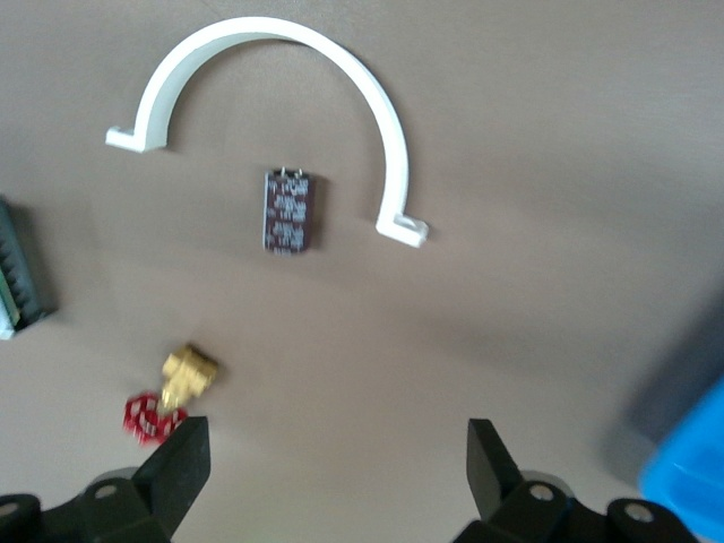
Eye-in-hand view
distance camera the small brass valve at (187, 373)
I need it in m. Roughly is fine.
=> 0.32 metres
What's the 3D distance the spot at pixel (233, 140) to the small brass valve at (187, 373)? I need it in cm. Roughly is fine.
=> 17 centimetres
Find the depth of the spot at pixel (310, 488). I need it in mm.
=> 379 millimetres
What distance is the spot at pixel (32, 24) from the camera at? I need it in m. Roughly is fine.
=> 0.27 metres
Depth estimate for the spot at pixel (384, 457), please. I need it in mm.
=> 351 millimetres
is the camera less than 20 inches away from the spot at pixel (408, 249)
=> yep
